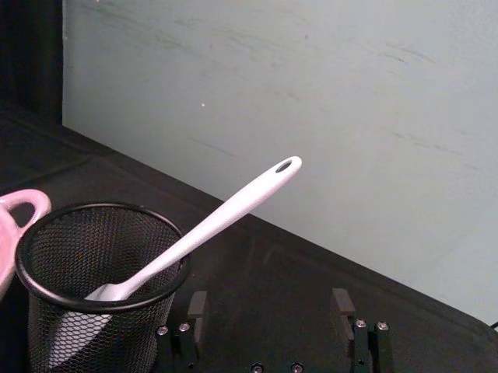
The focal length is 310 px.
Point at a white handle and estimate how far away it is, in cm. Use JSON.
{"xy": [254, 193], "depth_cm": 16.7}
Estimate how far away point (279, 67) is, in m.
0.650
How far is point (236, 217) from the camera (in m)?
0.170
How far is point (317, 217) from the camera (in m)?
0.749
